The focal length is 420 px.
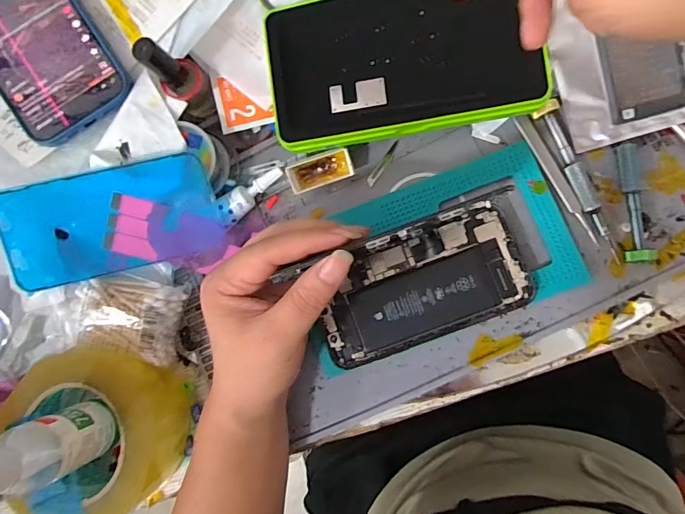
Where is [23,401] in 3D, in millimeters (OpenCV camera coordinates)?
(-220, 100, 311)

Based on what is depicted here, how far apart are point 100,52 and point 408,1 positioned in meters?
0.220

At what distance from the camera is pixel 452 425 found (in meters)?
0.508

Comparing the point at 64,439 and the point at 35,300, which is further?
the point at 35,300

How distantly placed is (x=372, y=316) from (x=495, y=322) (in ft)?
0.286

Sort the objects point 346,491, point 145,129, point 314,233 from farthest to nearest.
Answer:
point 346,491
point 145,129
point 314,233

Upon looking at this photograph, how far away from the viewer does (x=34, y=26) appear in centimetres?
30.0

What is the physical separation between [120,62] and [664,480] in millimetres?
629

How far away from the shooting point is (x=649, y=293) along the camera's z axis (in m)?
0.279

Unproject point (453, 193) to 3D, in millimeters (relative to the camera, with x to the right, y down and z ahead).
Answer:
(82, -47, 300)

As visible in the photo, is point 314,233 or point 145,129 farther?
point 145,129

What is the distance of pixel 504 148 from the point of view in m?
0.296

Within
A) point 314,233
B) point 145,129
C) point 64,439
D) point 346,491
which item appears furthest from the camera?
point 346,491

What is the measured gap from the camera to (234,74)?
12.42 inches

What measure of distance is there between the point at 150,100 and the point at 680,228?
1.251ft

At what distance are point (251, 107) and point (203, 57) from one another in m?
0.050

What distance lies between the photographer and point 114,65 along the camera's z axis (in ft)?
0.983

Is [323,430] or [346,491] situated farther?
[346,491]

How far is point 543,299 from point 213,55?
300 millimetres

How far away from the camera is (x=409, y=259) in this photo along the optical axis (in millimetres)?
298

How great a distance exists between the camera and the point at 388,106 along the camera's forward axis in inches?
11.40

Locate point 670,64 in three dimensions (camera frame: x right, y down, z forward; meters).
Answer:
(0.217, -0.127, 0.258)

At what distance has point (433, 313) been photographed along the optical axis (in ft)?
0.957
